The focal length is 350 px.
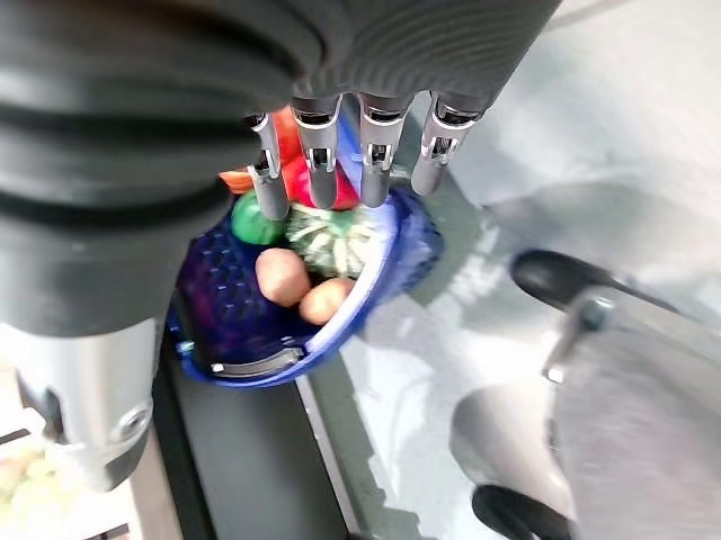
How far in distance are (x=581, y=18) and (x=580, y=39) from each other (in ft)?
0.10

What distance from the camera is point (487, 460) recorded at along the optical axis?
0.61m

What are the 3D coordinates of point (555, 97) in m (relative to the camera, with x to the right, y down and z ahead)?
(0.318, -0.287, 0.534)

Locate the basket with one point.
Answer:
(213, 326)

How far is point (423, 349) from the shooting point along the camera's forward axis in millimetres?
657

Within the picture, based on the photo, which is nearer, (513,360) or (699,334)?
(699,334)

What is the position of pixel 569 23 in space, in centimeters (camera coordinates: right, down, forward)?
(33.2, -39.0, 52.0)

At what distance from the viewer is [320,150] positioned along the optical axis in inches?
5.96

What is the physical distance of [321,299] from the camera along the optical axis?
46.2 centimetres

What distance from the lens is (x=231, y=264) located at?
0.51 metres

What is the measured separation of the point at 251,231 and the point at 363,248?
6.59 inches

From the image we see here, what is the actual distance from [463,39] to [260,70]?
4.4cm

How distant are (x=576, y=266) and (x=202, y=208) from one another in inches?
22.62

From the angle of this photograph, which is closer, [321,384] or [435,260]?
[435,260]

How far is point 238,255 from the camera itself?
0.53m

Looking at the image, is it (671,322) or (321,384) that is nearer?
(671,322)

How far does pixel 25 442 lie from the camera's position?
16.45 inches

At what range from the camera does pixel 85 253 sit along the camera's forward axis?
4.7 cm
